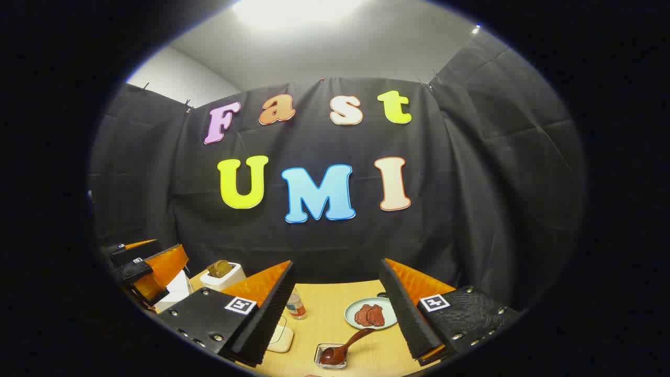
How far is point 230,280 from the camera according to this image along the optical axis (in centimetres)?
50.0

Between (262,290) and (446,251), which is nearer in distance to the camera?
(262,290)

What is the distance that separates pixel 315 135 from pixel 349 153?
0.218 m

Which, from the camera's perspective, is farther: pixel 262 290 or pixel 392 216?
pixel 392 216

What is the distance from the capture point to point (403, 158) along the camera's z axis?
0.857 meters

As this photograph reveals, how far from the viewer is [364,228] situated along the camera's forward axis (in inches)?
32.51

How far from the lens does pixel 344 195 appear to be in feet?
2.770

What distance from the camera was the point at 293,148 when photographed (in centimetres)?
85.5

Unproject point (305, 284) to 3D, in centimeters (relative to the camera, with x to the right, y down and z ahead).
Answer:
(-15.1, 50.9, 69.4)

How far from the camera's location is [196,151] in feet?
2.435

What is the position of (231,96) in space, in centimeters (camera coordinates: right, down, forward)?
(-72.5, -74.4, 81.5)

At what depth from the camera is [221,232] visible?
31.08 inches

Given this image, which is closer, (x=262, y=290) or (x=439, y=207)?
(x=262, y=290)

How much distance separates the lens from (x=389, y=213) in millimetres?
827

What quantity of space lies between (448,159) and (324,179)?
0.747m

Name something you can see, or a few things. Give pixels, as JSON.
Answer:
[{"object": "dark spoon", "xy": [335, 355]}]

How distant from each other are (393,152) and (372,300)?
0.810 m

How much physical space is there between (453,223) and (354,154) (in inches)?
28.23
